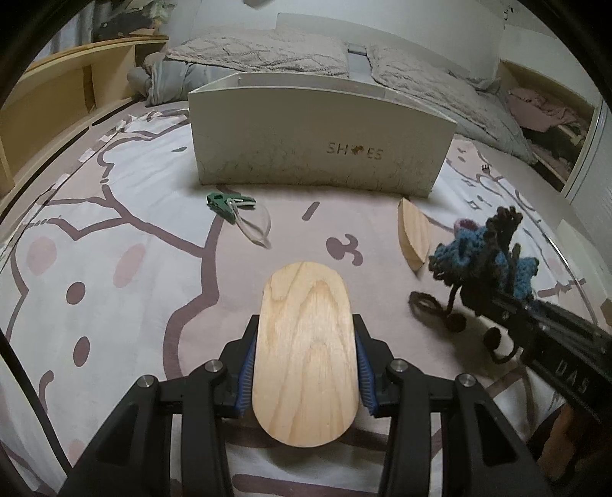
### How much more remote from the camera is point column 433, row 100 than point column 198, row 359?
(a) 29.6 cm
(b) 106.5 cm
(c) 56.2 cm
(c)

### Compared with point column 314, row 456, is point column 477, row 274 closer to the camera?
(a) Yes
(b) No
(b)

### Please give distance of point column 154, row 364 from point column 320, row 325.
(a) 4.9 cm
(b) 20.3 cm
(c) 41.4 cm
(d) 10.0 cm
(d)

